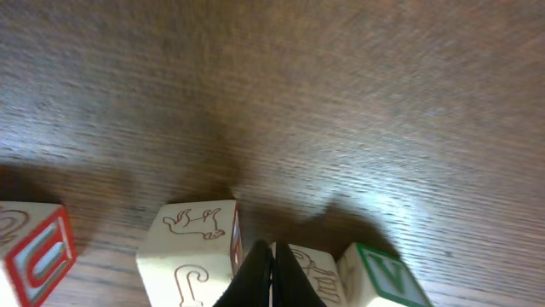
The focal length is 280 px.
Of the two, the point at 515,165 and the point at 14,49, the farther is the point at 515,165.
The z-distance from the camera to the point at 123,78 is 9.3 centimetres.
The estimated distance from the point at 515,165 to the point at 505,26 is 5.6 centimetres.
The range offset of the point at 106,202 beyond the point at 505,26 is 2.1 centimetres.
